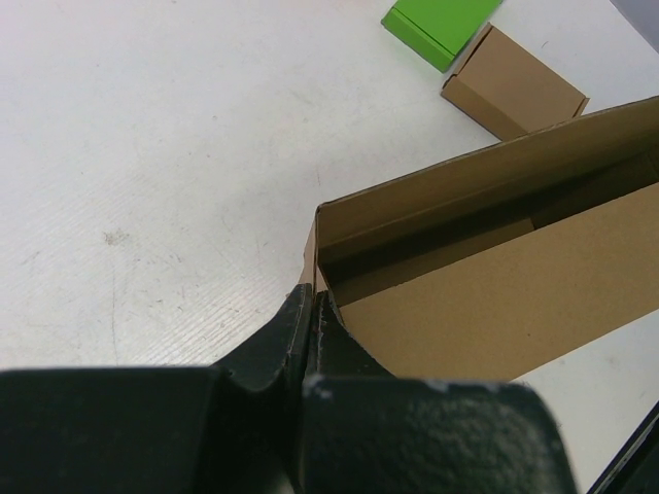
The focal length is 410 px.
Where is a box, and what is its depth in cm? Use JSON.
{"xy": [499, 84], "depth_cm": 40.4}
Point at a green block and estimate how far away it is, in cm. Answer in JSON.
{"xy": [436, 28], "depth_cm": 40.9}
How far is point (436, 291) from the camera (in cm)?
18.1
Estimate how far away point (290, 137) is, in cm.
38.6
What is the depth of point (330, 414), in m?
0.03
